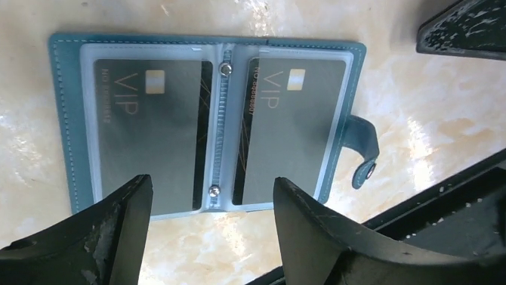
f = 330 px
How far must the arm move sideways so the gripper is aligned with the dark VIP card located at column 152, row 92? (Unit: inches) left: 1.1 inches
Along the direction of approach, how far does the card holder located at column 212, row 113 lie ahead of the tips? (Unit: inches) 1.5 inches
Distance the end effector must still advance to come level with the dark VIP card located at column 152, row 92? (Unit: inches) 1.3 inches
